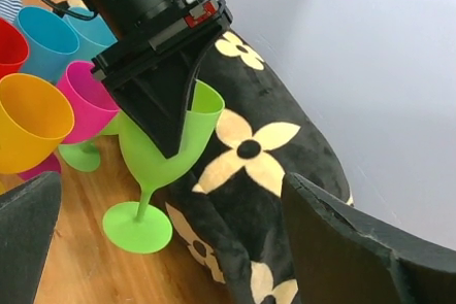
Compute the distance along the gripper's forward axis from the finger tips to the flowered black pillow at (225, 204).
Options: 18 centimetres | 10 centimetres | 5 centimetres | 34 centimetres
18 centimetres
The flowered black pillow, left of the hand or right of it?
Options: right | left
right
